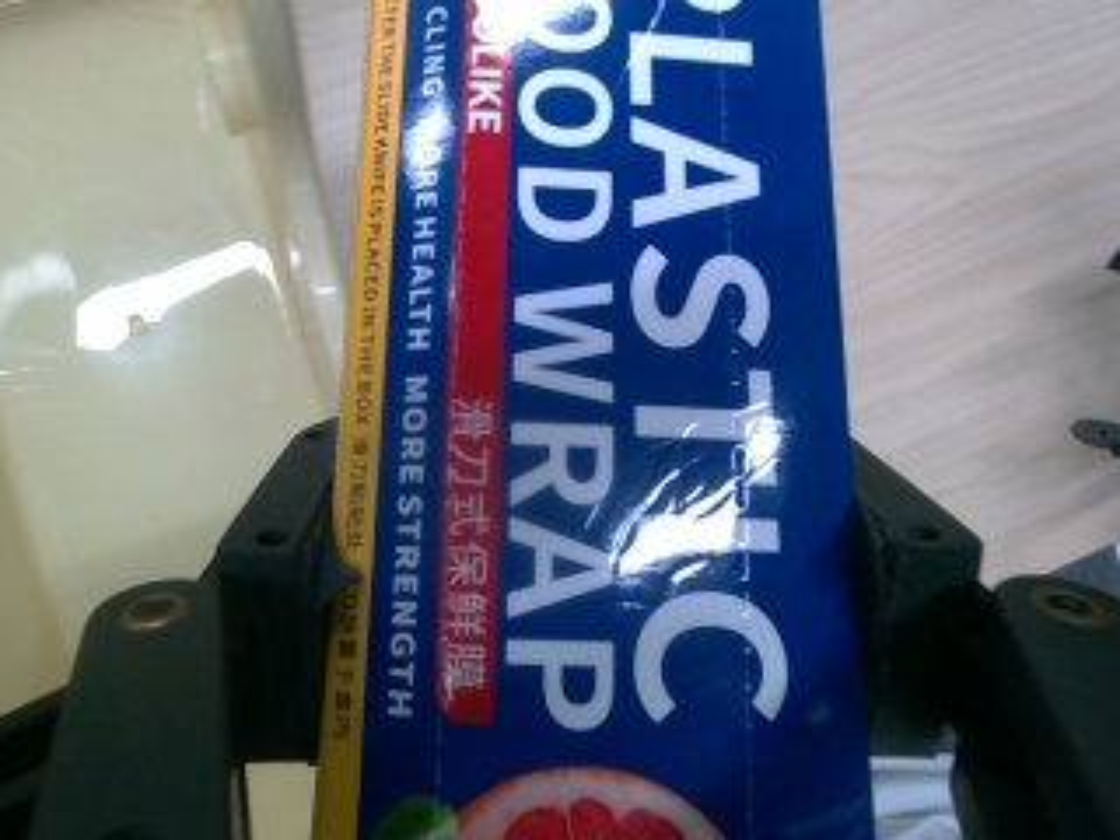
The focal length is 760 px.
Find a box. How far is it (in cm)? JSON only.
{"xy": [596, 677], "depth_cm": 7.6}
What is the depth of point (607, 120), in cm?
9.0
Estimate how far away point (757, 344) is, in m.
0.085
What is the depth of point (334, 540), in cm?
8.0
